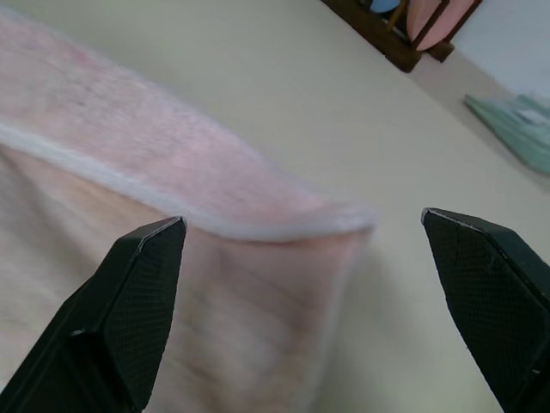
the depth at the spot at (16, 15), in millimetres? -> Maybe 191 mm.
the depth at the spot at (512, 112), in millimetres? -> Maybe 363 mm.
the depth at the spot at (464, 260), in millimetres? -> Maybe 81 mm.
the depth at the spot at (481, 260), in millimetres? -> Maybe 74 mm.
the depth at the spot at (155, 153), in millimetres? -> Maybe 169 mm.
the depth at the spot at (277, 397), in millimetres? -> Maybe 123 mm.
